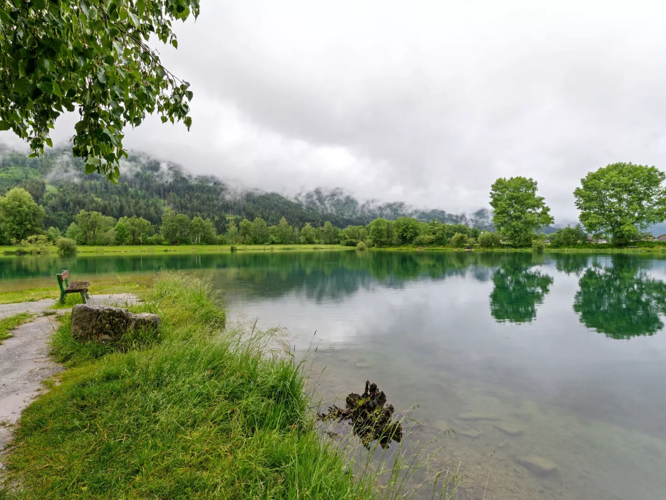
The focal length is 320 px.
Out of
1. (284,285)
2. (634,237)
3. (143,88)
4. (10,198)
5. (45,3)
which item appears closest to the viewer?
(45,3)

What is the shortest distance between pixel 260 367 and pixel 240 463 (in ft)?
10.3

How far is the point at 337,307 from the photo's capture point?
19888mm

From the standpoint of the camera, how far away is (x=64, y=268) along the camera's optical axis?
41.3 meters

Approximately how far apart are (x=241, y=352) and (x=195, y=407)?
247 centimetres

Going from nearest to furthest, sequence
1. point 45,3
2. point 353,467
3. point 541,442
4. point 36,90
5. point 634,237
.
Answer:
1. point 45,3
2. point 36,90
3. point 353,467
4. point 541,442
5. point 634,237

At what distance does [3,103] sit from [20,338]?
29.1 feet

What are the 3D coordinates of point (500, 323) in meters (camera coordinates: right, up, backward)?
(8.43, -3.72, -15.93)

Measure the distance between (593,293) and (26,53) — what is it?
101 feet

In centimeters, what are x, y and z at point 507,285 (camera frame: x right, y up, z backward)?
(1580, -321, -2863)

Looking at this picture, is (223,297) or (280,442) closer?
(280,442)

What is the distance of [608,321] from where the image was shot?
16.0m

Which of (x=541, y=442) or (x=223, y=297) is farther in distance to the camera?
(x=223, y=297)

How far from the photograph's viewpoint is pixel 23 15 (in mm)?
2455

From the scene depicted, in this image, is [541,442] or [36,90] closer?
[36,90]

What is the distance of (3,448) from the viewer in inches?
167

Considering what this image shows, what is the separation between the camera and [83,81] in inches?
132

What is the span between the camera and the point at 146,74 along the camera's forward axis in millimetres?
4212

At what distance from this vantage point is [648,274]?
32376mm

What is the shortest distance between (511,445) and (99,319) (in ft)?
32.1

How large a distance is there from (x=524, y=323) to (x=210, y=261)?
58.2 metres

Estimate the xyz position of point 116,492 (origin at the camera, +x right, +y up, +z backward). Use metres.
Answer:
(-2.38, -2.66, -3.52)

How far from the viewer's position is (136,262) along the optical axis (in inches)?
2238
